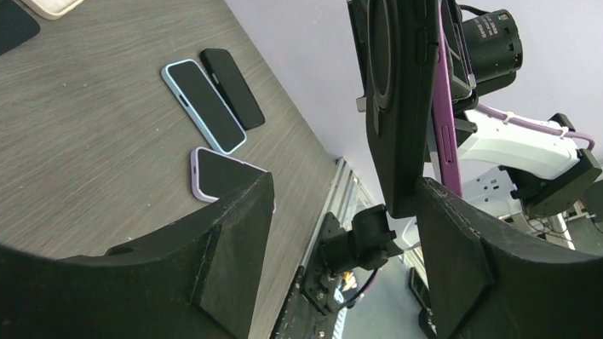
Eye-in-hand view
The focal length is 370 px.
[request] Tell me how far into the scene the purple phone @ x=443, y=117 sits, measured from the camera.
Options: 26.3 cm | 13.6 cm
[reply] 13.6 cm
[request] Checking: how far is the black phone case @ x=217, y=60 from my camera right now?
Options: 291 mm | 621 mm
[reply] 621 mm
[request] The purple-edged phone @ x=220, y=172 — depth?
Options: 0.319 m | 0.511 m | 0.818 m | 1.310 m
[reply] 0.511 m
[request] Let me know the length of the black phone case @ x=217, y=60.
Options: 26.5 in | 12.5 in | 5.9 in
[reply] 5.9 in
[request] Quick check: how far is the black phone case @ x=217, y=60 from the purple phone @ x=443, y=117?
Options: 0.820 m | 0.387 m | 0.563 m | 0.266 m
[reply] 0.563 m
